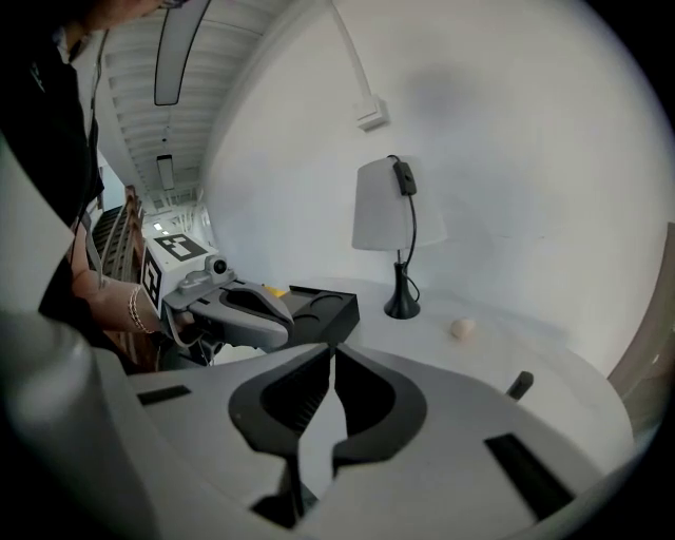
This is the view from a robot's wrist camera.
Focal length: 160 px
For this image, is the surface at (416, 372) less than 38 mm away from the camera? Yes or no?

No.

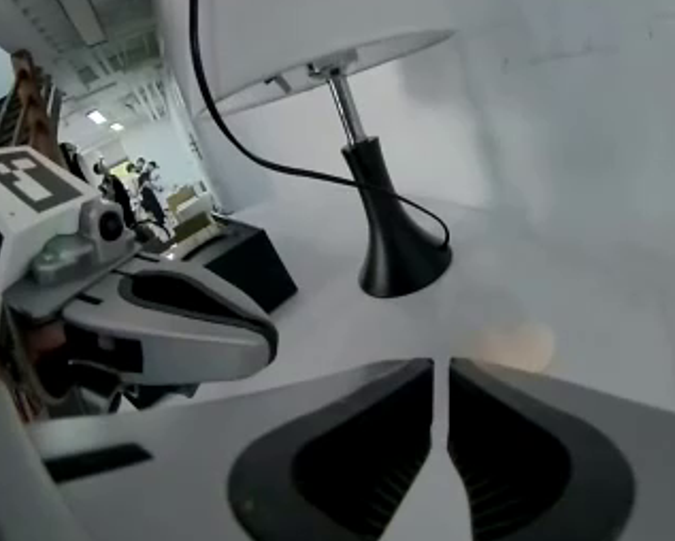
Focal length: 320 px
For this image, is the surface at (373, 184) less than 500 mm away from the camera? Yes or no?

Yes.

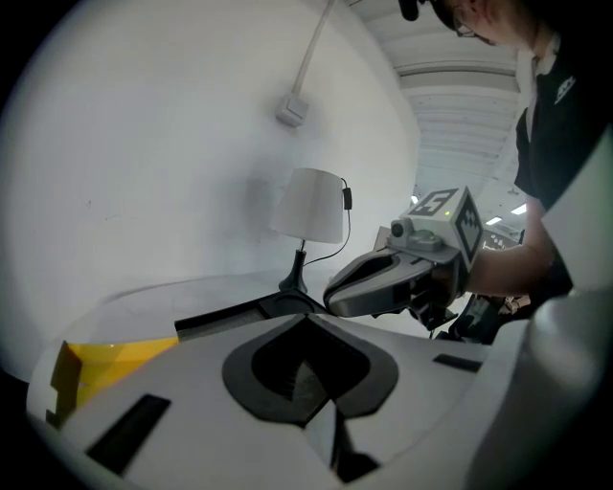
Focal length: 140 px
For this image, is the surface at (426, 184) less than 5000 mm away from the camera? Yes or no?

Yes.

